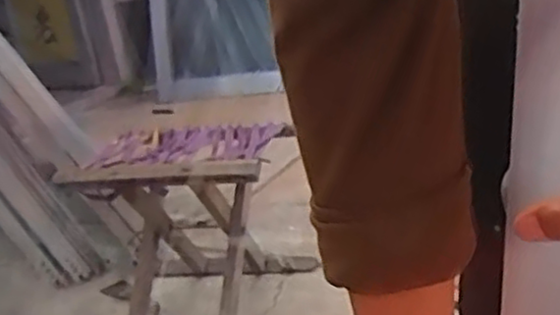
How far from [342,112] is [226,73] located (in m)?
2.391

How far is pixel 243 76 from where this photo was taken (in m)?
2.763

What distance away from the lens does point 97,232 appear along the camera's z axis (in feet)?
4.881

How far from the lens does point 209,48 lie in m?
2.685

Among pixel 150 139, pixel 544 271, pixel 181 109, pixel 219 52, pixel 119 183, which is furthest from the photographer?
pixel 219 52

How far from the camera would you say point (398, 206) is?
34.0 centimetres

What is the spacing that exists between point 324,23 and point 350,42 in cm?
1.5

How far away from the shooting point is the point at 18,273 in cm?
134.9

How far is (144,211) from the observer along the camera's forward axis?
106.0cm

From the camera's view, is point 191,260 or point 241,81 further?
point 241,81

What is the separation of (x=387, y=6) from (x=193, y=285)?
2.951ft

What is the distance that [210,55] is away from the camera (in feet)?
8.807

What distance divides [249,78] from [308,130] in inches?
95.04

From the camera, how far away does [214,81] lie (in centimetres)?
268.0

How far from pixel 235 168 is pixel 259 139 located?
0.518ft

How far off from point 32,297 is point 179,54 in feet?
4.930

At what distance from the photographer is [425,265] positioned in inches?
13.85

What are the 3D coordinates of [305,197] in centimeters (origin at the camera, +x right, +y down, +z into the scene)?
(5.0, 8.1, 143.8)

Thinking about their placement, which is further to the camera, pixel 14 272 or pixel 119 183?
pixel 14 272

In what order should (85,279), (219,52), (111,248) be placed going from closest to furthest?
(85,279) → (111,248) → (219,52)

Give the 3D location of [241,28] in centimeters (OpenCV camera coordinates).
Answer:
(-14.9, -49.6, 276.4)

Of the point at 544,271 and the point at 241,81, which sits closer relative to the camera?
the point at 544,271

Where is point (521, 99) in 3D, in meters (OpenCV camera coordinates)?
(0.133, -0.032, 0.393)
